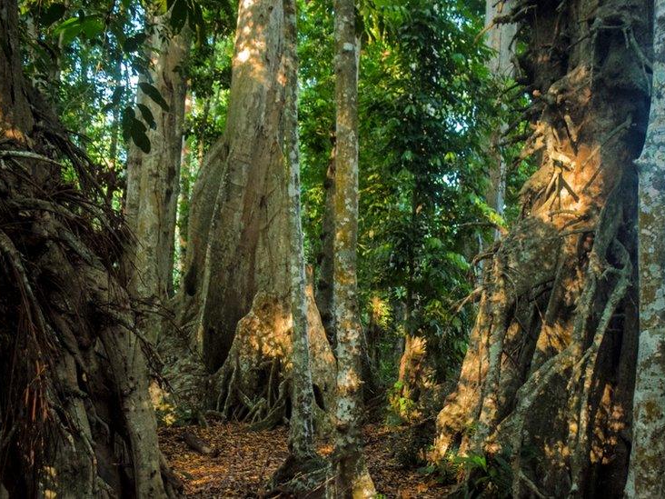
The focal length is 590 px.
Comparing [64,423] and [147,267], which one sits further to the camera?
[147,267]

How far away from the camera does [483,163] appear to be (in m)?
10.9

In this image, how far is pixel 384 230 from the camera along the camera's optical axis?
10.2m

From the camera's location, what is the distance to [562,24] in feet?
19.5

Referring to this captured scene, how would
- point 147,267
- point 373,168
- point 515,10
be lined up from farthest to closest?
point 373,168 → point 147,267 → point 515,10

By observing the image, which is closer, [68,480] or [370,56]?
[68,480]

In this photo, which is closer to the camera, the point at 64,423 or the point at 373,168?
the point at 64,423

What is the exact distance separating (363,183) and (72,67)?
5.58 m

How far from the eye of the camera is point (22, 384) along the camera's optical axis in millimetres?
2426

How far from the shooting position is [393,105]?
399 inches

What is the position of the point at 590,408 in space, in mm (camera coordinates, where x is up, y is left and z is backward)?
(-1246, -2018, -4606)

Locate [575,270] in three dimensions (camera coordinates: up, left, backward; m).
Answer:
(-0.19, -2.16, -5.23)

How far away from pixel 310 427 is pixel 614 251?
3518 millimetres

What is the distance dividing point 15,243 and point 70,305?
17.1 inches

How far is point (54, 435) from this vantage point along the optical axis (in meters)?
2.51

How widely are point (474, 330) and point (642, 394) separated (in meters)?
2.40

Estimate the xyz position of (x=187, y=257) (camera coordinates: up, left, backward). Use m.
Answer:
(-0.16, 2.75, -11.18)

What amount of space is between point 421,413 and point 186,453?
3.21 meters

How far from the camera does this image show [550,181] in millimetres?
5641

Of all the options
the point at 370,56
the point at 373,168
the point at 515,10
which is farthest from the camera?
the point at 370,56

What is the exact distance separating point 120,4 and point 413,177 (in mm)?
7697

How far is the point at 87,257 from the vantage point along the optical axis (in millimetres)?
2830

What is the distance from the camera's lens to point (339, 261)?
5035mm
